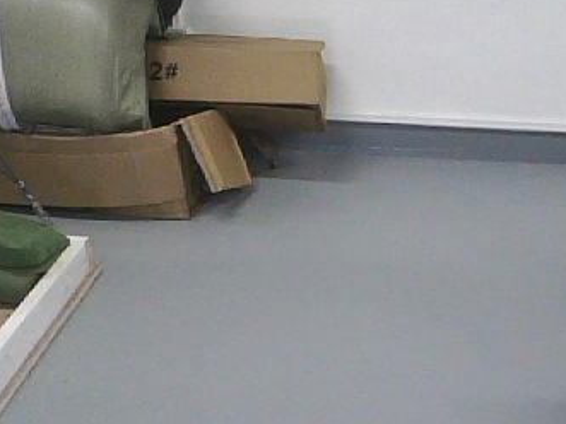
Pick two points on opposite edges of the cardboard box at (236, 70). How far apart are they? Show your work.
Real span ≈ 25.9 cm
Endpoints: (234, 125), (238, 36)
Span in the image = sqrt((238 - 234)^2 + (125 - 36)^2) = 89 px
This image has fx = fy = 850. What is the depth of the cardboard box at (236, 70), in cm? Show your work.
Depth = focal length * real span / span in the image = 850 * 25.9 / 89 = 247.4 cm
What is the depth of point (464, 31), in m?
2.541
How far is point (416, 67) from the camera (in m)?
2.618
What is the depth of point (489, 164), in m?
2.732
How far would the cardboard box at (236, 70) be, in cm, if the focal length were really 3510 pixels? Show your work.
Depth = focal length * real span / span in the image = 3510 * 25.9 / 89 = 1021.4 cm
